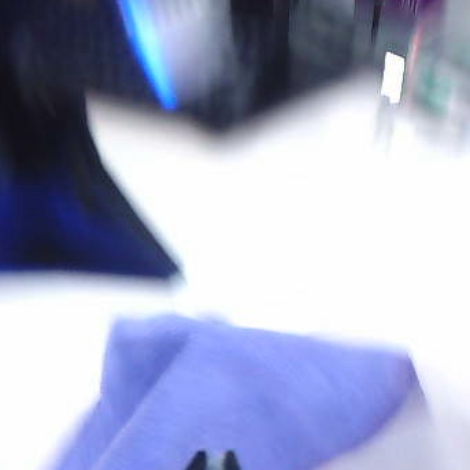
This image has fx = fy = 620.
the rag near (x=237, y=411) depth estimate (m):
0.34
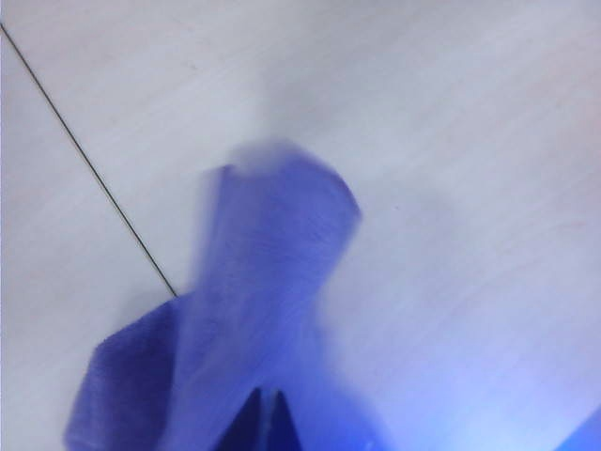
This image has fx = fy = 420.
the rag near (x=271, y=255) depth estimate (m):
0.28
